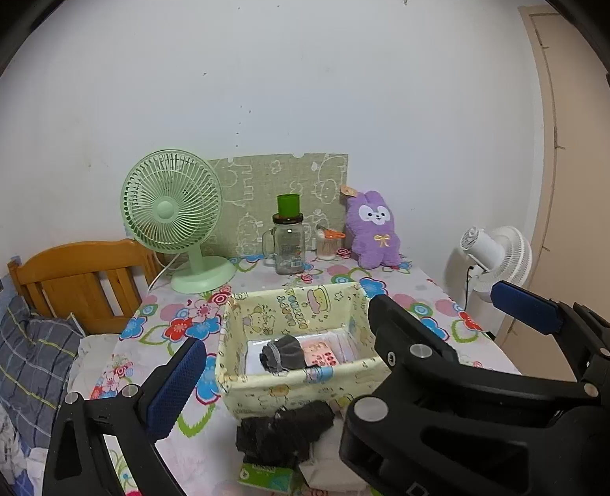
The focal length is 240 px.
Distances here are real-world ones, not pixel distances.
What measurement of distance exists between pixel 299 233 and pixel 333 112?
351 mm

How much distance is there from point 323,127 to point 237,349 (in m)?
0.570

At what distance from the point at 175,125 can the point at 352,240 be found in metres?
0.598

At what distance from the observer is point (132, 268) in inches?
24.66

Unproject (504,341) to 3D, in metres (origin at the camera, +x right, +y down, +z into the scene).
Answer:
(1.173, 0.510, 0.980)

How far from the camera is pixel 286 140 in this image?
1.962 ft

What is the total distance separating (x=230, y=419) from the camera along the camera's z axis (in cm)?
23.5

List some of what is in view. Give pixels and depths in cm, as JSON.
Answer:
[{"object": "green pack", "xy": [263, 474], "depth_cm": 15.4}]

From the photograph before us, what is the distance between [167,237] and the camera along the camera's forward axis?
42.1cm

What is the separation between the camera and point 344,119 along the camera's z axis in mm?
597

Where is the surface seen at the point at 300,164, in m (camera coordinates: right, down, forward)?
(-0.012, -0.226, 0.629)

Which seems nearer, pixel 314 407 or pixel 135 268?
pixel 314 407

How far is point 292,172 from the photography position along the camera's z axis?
63.4 cm

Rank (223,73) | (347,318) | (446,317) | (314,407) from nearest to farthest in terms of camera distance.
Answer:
(314,407) < (347,318) < (446,317) < (223,73)

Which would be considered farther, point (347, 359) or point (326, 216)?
point (326, 216)

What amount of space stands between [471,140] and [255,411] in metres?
0.978

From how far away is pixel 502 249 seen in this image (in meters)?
0.622

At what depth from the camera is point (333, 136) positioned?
61.2 cm
